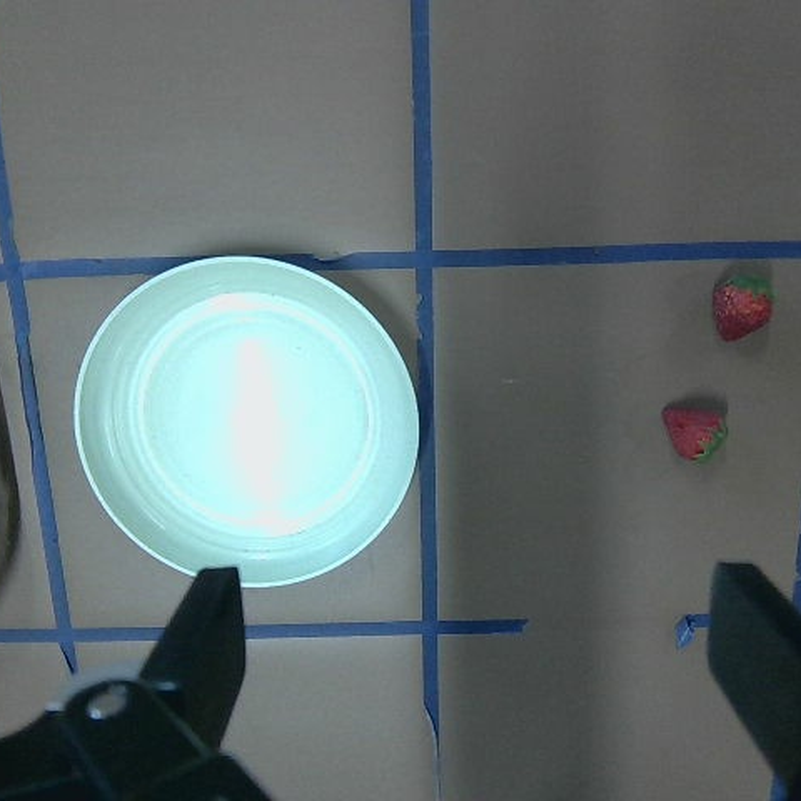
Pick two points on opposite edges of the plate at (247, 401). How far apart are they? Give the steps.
Actual size ~ 19.7 cm
Opposite edges: (77, 385), (417, 455)
Size in the image = sqrt((417 - 77)**2 + (455 - 385)**2) = 347 px
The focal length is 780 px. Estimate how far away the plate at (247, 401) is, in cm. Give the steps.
Distance = focal length * actual size / size in the image = 780 * 19.7 / 347 = 44.3 cm
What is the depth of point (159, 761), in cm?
8.3
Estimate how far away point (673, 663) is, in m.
0.510
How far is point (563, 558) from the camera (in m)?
0.492
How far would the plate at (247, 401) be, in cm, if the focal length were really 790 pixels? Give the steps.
Distance = focal length * actual size / size in the image = 790 * 19.7 / 347 = 44.9 cm
